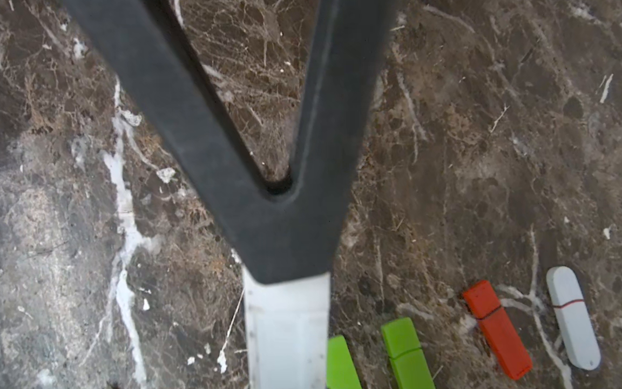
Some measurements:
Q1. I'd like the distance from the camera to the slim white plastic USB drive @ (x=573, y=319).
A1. It's roughly 23.6 cm from the lens.

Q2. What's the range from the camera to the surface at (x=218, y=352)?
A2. 20.1 cm, roughly.

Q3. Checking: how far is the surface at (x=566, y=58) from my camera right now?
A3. The depth is 28.8 cm.

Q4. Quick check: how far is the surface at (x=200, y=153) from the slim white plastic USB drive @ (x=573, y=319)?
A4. 26.8 cm

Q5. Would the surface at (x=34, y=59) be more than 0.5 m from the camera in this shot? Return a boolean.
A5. False

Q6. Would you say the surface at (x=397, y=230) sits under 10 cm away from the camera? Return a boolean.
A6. False

